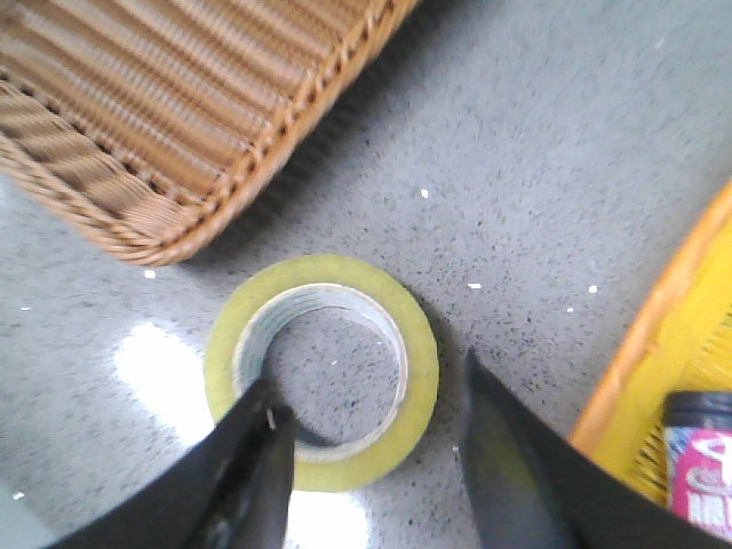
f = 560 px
Depth reading at the point at 219,380? Reply in plain English. The distance between the lens and the point at 219,380 is 26.1 cm.
Depth reading at the point at 662,201? Reply in plain English. The photo places the point at 662,201 at a depth of 32.6 cm.
So how far is the point at 71,447 from the point at 230,182? Reply in plain English. The point at 71,447 and the point at 230,182 are 16.8 cm apart.
please estimate depth for the point at 71,447
Reply in plain English. The distance between the lens and the point at 71,447 is 30.1 cm.
If I'm looking through this camera, how far away is the point at 230,182? Reply in plain English. Measured from the camera, the point at 230,182 is 26.4 cm away.
